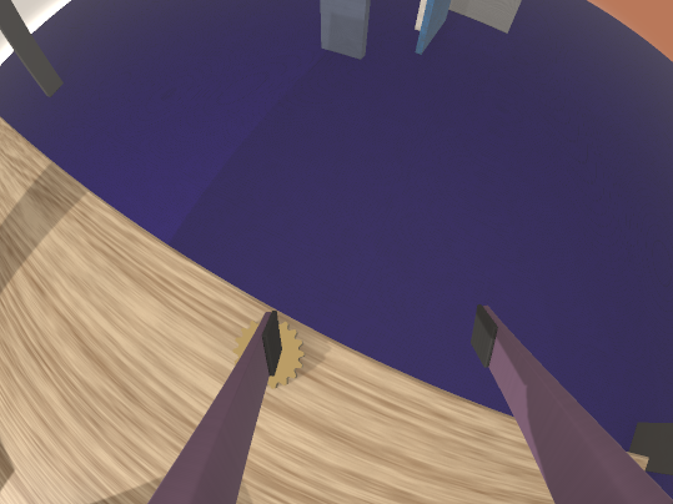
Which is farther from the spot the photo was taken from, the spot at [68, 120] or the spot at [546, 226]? the spot at [68, 120]
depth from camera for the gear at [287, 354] 0.168 m
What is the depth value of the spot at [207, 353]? 0.175 m
